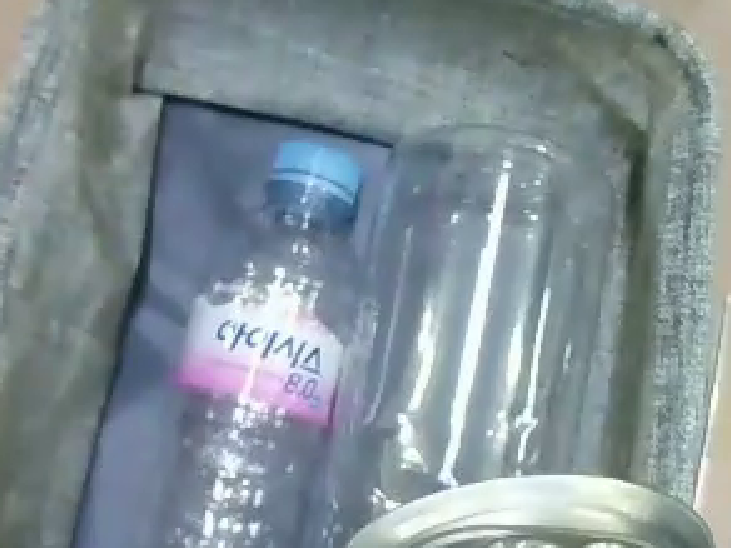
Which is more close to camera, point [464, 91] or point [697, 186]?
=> point [697, 186]
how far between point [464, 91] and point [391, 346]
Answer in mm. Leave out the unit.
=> 104
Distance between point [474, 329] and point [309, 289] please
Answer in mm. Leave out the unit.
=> 57
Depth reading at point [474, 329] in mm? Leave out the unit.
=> 305
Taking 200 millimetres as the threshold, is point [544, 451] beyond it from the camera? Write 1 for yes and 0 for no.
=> 1
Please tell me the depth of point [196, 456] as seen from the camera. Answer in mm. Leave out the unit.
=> 294
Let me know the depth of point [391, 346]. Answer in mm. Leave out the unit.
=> 305
